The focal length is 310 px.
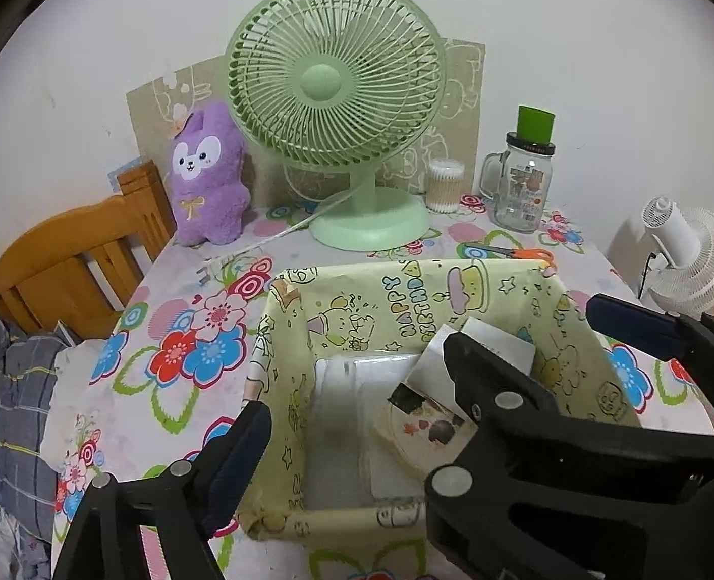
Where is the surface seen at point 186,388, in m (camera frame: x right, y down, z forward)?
(-0.160, 0.087, 0.247)

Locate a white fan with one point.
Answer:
(691, 262)

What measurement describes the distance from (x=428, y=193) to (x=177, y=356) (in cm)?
40.9

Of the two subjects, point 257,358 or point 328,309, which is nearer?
point 257,358

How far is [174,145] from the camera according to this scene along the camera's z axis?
0.383 metres

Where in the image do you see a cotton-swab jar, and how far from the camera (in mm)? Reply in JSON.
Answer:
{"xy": [444, 178], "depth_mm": 425}

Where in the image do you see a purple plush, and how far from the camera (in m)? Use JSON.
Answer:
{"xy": [207, 171], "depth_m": 0.380}

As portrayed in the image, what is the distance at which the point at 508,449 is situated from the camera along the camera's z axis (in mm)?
59

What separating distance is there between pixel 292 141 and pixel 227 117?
197 mm

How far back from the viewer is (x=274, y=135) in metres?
0.273

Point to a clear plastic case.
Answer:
(343, 423)

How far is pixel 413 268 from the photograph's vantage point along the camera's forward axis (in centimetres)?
19.9

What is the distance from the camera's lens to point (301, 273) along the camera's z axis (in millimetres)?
197

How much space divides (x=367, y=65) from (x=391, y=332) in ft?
0.737

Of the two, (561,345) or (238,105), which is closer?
(561,345)

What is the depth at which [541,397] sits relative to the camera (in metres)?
0.065

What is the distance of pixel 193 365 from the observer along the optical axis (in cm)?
26.8

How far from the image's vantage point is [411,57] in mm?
212

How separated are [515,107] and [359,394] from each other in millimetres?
518

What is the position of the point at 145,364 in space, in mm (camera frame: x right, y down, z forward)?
(-229, 72, 271)

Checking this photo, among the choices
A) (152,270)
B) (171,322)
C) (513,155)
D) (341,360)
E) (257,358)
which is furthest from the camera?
(152,270)

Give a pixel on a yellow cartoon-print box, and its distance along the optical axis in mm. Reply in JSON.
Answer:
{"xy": [424, 292], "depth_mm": 208}

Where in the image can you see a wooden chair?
(65, 267)
